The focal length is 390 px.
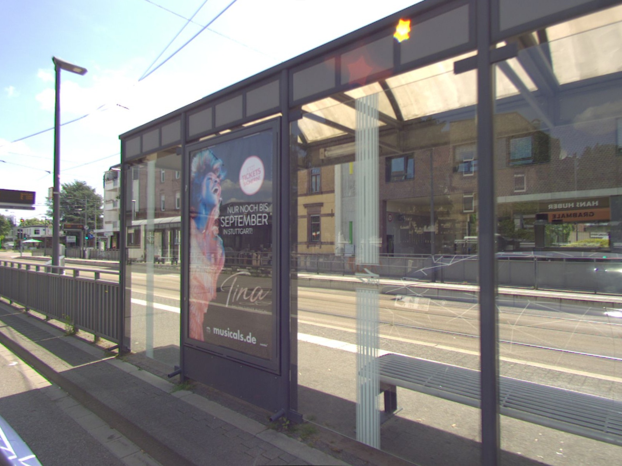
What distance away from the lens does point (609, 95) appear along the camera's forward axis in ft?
10.0

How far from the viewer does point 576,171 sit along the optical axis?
1902cm

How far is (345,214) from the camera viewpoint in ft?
8.08

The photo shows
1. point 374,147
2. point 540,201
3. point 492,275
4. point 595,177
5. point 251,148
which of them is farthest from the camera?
point 540,201

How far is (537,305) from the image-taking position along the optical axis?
961 cm

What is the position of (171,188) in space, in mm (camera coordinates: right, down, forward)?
(-16462, -5117, 45220)

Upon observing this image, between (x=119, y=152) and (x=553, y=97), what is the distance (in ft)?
14.2

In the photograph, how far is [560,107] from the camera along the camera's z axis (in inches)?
130

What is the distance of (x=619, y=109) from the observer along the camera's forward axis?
2.97 m

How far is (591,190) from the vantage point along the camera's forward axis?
1865 centimetres

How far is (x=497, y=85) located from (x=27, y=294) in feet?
28.9

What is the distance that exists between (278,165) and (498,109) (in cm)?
144

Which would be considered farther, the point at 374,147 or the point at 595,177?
the point at 595,177

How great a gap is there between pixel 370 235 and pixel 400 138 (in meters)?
2.07

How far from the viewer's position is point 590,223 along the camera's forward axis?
31787 mm

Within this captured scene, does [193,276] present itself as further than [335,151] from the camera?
Yes

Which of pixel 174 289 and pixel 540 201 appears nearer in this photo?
pixel 174 289

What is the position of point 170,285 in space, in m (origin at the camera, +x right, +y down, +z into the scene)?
(-5.79, 2.11, 15.89)

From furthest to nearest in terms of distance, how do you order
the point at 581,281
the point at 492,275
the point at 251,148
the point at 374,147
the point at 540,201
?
the point at 540,201
the point at 581,281
the point at 251,148
the point at 374,147
the point at 492,275

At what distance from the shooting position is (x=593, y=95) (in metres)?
3.10

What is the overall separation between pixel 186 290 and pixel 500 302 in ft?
33.5

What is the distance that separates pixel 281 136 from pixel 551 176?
21.1 meters

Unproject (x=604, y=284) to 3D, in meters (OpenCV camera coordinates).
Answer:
(7.85, 1.35, 10.57)
